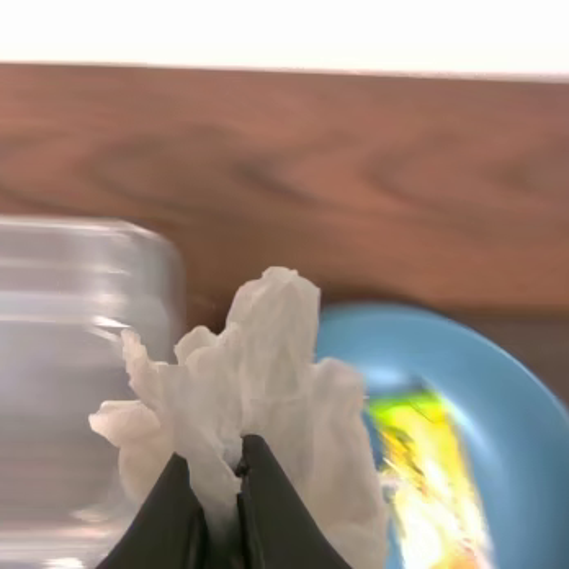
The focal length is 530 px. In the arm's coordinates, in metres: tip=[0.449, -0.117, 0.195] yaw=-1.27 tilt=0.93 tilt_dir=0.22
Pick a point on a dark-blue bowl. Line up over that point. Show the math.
Dark-blue bowl: at (540, 455)
Going straight down, the gripper lands at: (168, 516)
Gap right in the picture ≈ 0.192 m
Gap up in the picture ≈ 0.031 m
Picture right, in the arm's axes = (cos(yaw), sin(yaw)) = (cos(-1.27), sin(-1.27)) = (0.296, -0.955)
Picture up, in the arm's axes = (-sin(yaw), cos(yaw)) = (0.955, 0.296)
Move = gap right * picture right + gap up * picture up = 0.192 * (0.296, -0.955) + 0.031 * (0.955, 0.296) = (0.086, -0.174) m
Goal = tip + move = (0.449, -0.117) + (0.086, -0.174) = (0.535, -0.291) m
Length of the move = sqrt(0.086^2 + (-0.174)^2) = 0.194 m
Lined up before moving (within 0.02 m)? 0.194 >= 0.02, so no
